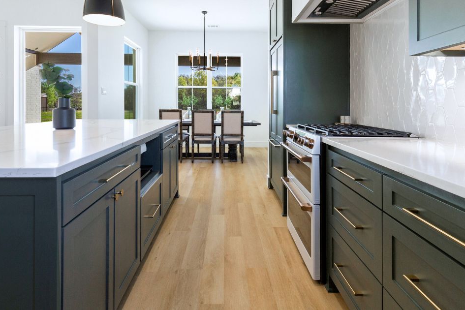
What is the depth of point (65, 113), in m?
2.209
